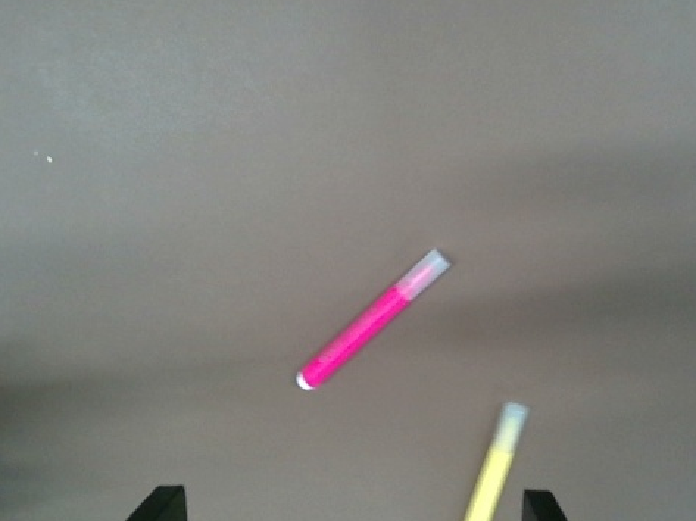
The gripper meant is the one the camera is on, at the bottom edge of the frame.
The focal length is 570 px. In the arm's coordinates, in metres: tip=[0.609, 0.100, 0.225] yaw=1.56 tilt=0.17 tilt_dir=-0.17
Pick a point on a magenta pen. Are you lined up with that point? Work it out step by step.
Magenta pen: at (399, 296)
Spot straight below the gripper: (387, 289)
Gap right in the image: about 0.008 m
Gap up in the image: about -0.005 m
Image right, in the arm's axes = (cos(yaw), sin(yaw)) = (cos(1.56), sin(1.56)) = (0.011, 1.000)
Image up, in the arm's axes = (-sin(yaw), cos(yaw)) = (-1.000, 0.011)
Move = gap right * image right + gap up * image up = 0.008 * (0.011, 1.000) + (-0.005) * (-1.000, 0.011) = (0.005, 0.008) m
Goal = tip + move = (0.609, 0.100) + (0.005, 0.008) = (0.614, 0.108) m
Distance to move = sqrt(0.005^2 + 0.008^2) = 0.009 m
Lined up (within 0.02 m)? 0.009 < 0.02, so yes
